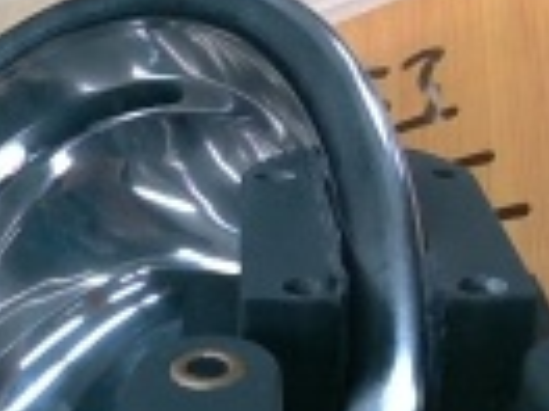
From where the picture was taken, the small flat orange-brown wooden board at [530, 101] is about 18.2 centimetres away.
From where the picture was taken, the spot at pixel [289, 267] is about 8.0 centimetres away.
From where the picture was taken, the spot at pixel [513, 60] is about 19.1 centimetres away.
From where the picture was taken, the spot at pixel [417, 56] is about 21.0 centimetres away.
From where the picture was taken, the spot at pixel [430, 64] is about 20.5 centimetres away.
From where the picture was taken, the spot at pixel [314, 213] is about 8.9 centimetres away.
